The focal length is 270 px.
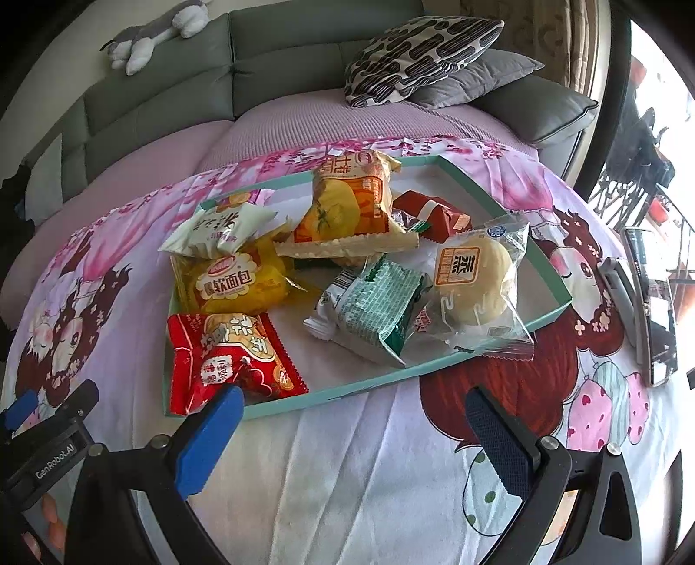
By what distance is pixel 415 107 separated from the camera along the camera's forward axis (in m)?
0.45

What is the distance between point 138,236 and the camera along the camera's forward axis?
27.1 centimetres

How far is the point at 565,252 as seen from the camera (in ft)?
0.68

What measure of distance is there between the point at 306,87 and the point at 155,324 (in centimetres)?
88.8

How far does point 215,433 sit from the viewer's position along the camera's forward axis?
77mm

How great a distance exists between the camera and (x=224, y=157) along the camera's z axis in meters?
0.40

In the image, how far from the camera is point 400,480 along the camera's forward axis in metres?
0.12

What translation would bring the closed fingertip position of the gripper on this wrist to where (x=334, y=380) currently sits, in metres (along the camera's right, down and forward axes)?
(-0.012, 0.009, 0.029)

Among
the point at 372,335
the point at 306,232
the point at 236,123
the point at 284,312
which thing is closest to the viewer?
the point at 306,232

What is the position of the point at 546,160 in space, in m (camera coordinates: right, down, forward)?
(0.495, -0.373, 0.472)

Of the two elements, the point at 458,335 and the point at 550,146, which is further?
the point at 550,146

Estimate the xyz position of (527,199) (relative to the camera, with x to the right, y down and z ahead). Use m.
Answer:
(0.219, -0.133, 0.262)

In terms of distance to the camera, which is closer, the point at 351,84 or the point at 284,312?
the point at 284,312

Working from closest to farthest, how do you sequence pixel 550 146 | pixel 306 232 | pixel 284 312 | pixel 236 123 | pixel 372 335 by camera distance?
pixel 306 232
pixel 372 335
pixel 284 312
pixel 550 146
pixel 236 123

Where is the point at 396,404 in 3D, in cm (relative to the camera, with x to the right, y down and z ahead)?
(2.6, 5.8, 15.1)

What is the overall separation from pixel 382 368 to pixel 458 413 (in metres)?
0.06

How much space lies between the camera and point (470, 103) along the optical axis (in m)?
0.49

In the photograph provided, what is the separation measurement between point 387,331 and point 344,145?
1.088 feet

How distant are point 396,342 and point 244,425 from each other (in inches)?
4.23

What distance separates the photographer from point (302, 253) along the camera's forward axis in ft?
0.42

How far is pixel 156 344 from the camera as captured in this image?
0.591 feet

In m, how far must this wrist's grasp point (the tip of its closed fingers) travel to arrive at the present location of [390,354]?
0.03

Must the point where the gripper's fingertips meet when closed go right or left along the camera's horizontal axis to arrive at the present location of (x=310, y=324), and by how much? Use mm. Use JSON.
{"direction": "left", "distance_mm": 27}

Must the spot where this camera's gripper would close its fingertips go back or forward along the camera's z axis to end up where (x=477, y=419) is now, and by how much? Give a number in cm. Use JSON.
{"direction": "back", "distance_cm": 3.8}

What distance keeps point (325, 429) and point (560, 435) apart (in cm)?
15.8

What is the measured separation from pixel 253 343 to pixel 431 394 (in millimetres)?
108

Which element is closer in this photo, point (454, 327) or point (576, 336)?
point (454, 327)
